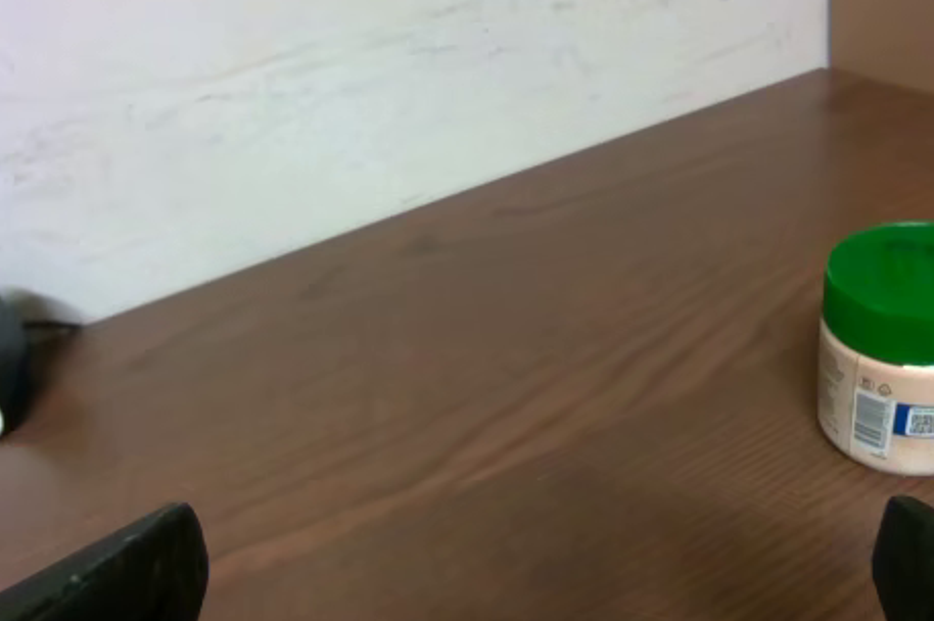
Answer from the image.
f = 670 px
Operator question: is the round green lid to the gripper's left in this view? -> No.
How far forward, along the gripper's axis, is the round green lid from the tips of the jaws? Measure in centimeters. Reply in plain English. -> 15.5cm forward.
